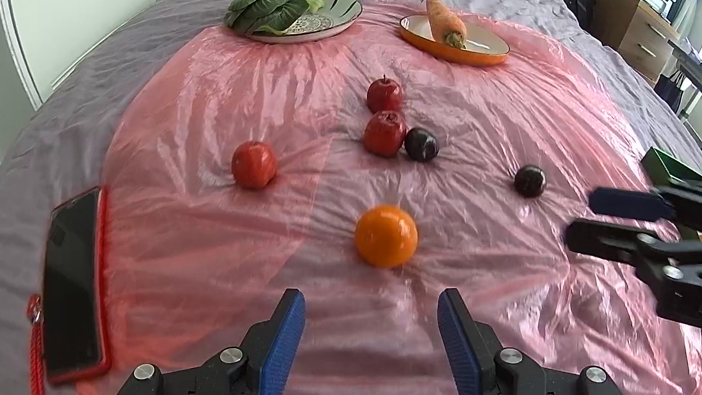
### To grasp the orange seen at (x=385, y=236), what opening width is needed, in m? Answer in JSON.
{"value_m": 0.037}

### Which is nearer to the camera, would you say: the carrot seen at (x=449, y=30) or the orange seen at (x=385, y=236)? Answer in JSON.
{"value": "orange"}

